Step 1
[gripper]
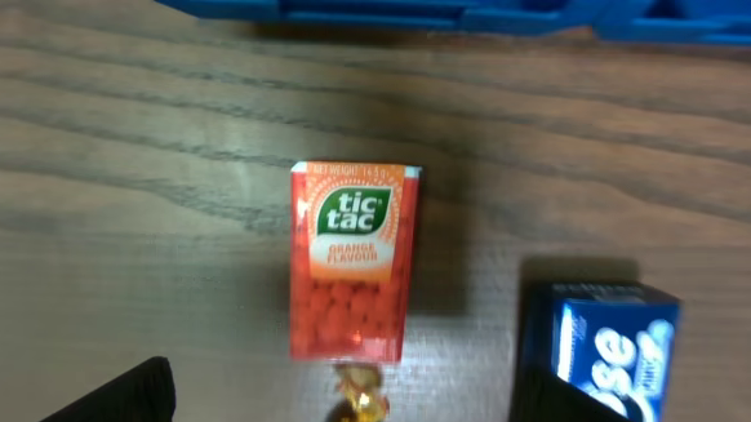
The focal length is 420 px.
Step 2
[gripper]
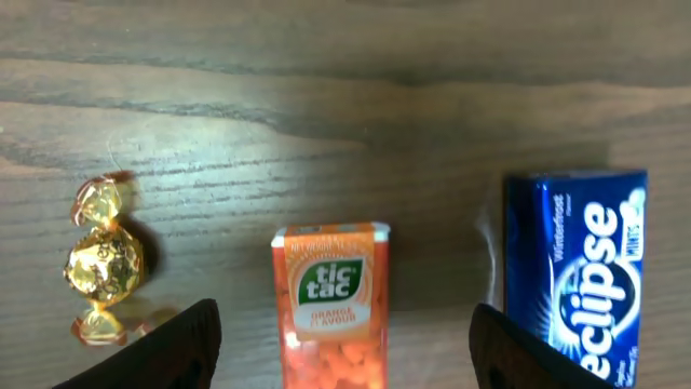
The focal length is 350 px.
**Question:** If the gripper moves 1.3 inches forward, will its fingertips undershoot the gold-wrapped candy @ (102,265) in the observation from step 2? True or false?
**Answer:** False

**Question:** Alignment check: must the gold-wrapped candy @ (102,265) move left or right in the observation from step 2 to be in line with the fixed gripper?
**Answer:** Right

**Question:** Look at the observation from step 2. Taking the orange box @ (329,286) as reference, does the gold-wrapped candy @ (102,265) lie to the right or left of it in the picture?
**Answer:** Left

